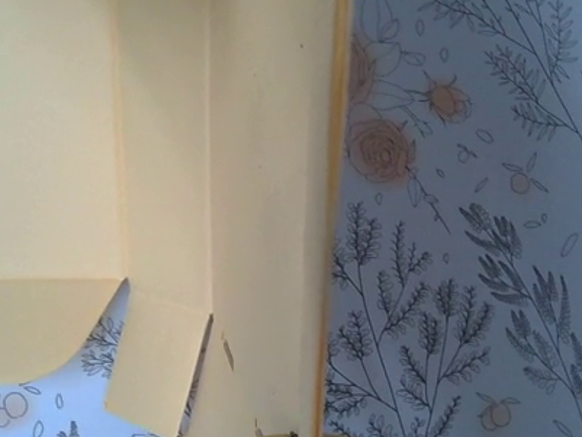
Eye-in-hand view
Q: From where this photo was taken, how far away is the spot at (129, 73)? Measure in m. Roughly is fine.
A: Looks like 0.19 m.
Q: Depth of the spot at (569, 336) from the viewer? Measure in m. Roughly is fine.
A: Roughly 0.24 m from the viewpoint.
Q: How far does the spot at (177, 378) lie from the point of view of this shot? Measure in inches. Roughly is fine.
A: Roughly 7 in from the viewpoint.
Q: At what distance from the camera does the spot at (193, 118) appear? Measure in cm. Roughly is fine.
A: 18 cm.
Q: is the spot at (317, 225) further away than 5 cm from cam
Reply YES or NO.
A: YES.
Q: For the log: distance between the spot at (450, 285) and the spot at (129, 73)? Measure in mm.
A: I'd say 148 mm.
